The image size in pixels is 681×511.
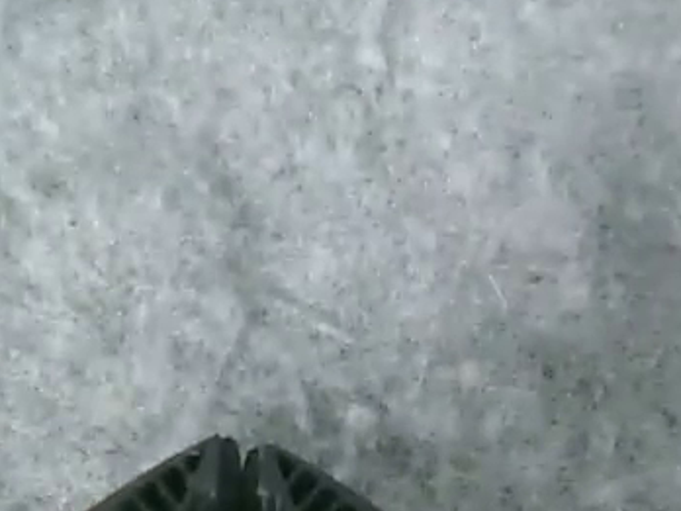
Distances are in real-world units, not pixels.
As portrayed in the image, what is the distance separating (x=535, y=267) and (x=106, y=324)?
0.230 feet

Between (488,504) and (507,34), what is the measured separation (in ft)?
0.26

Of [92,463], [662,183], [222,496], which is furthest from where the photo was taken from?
[662,183]

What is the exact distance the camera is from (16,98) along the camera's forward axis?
0.459ft

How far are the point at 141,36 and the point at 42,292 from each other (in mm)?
44

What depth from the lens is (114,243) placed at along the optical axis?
138 mm

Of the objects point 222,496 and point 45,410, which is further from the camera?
point 45,410

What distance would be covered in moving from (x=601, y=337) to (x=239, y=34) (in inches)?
3.05

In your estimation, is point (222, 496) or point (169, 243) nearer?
point (222, 496)

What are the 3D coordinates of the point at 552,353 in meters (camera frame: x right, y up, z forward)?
(0.035, -0.016, 0.145)

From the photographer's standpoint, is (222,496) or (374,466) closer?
(222,496)

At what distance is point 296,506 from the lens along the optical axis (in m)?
0.11

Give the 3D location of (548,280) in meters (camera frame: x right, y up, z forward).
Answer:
(0.034, -0.004, 0.147)

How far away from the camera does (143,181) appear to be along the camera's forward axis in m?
0.14

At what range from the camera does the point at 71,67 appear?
0.465ft

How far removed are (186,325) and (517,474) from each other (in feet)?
0.19

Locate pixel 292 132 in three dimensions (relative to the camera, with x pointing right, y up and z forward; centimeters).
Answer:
(-0.8, 2.0, 14.5)

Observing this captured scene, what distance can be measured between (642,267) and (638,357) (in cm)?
1.5

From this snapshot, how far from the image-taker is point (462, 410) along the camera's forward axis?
0.14m

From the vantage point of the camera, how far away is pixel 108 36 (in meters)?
0.14

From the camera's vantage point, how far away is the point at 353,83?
148mm

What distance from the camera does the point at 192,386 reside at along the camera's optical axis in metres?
0.14

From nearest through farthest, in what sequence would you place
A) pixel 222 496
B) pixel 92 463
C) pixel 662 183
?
pixel 222 496 → pixel 92 463 → pixel 662 183
